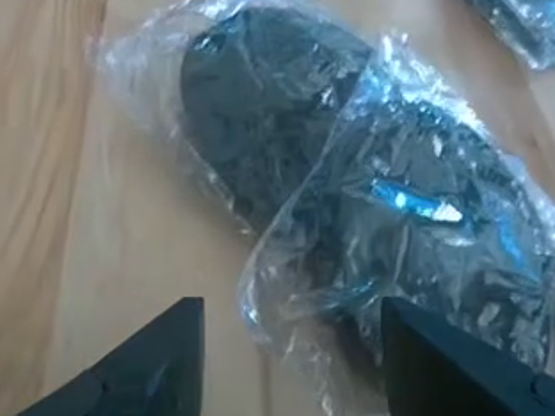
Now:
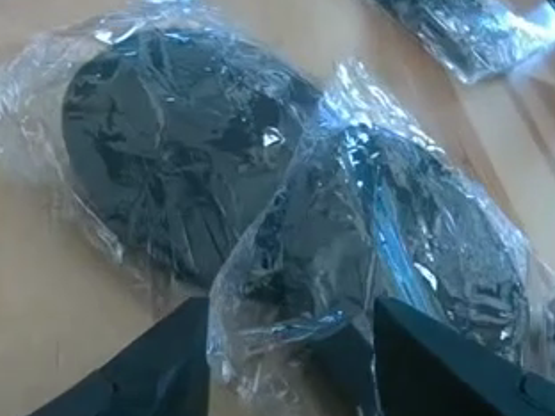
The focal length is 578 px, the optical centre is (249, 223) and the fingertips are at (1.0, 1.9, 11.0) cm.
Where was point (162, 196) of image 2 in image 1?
[266, 156]
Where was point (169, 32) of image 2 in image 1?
[266, 12]
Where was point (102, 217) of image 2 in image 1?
[216, 170]
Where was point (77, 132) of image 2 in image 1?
[192, 96]
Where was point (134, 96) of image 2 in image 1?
[238, 68]
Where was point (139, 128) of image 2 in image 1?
[244, 96]
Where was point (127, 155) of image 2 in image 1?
[234, 118]
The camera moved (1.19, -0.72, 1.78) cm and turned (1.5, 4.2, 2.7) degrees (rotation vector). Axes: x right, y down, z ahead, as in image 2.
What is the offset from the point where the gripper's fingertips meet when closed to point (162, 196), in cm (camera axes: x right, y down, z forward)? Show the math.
Same point in image 1: (266, 156)
Lens distortion: small
Without the rotation = (266, 156) rotated by (-1.5, -4.2, -2.7) degrees = (221, 172)
Disparity in x = 221 − 162 = 59 px
Pixels from centre = 221 − 249 = -28 px
Depth = (focal length × move right − pixels from centre × move ahead) / disparity = (578 × 1.19 − (-28) × 1.78) / 59 = (687.82 − (-49.84)) / 59 = 737.66 / 59 = 12.5 cm
Right of the camera = (x − centre x) × depth / focal length = (162 − 249) × 12.5 / 578 = -1.9 cm
Down from the camera = (y − centre y) × depth / focal length = (196 − 223) × 12.5 / 578 = -0.6 cm
From the fingertips = (right, down, depth) − fingertips = (-1.9, -0.6, 12.5) − (1.0, 1.9, 11.0) = (-2.9, -2.5, 1.5) cm
Would closing now pinch that exact spot? no
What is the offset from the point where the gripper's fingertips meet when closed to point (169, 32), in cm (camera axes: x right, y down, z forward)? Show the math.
Same point in image 1: (266, 12)
Lens distortion: small
Without the rotation = (266, 12) rotated by (-1.5, -4.2, -2.7) degrees = (214, 29)
Disparity in x = 214 − 169 = 45 px
Pixels from centre = 214 − 249 = -35 px
Depth = (focal length × move right − pixels from centre × move ahead) / disparity = (578 × 1.19 − (-35) × 1.78) / 45 = (687.82 − (-62.3)) / 45 = 750.12 / 45 = 16.7 cm
Right of the camera = (x − centre x) × depth / focal length = (169 − 249) × 16.7 / 578 = -2.3 cm
Down from the camera = (y − centre y) × depth / focal length = (32 − 223) × 16.7 / 578 = -5.5 cm
From the fingertips = (right, down, depth) − fingertips = (-2.3, -5.5, 16.7) − (1.0, 1.9, 11.0) = (-3.3, -7.4, 5.7) cm
Would closing now pinch that exact spot? no
